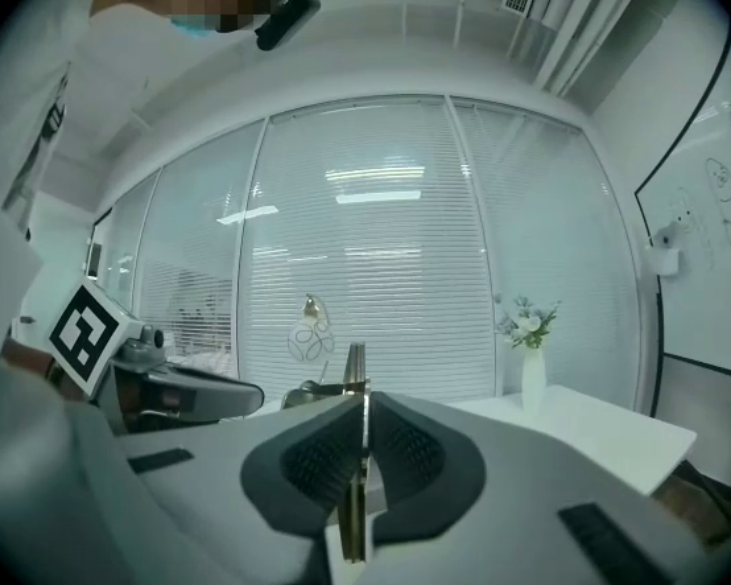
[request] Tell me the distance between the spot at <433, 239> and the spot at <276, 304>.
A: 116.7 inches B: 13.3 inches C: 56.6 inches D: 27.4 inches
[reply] D
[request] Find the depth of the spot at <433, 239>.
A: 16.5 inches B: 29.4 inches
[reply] B
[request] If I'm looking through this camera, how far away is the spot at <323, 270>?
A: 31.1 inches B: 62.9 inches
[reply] A
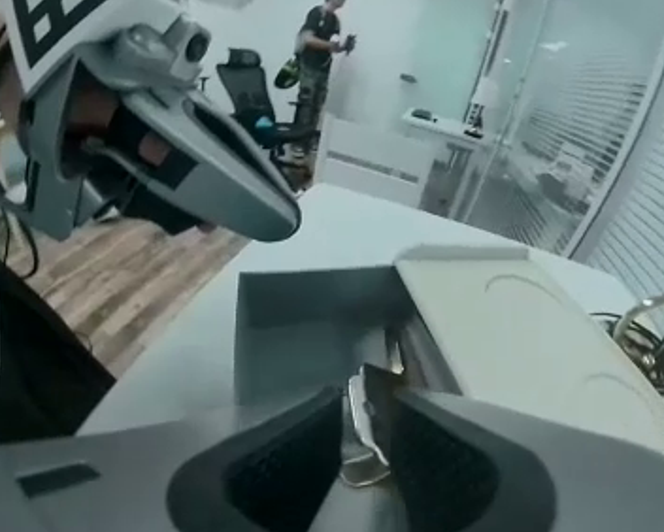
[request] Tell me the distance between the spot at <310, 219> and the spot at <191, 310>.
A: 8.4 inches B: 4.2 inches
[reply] A
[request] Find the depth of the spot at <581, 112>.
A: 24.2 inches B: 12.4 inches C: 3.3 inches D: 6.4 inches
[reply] A
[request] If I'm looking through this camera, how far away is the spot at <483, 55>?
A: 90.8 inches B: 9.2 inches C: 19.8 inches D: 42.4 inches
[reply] A
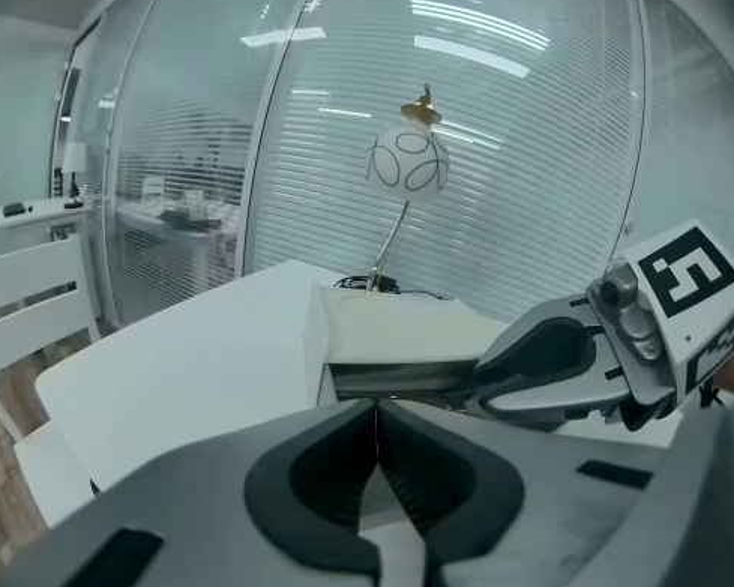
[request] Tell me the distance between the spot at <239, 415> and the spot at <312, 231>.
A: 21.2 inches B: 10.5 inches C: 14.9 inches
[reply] A
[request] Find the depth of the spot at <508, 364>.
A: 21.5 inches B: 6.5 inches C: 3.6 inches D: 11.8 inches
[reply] B
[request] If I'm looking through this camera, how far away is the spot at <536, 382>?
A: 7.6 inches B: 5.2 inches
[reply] B
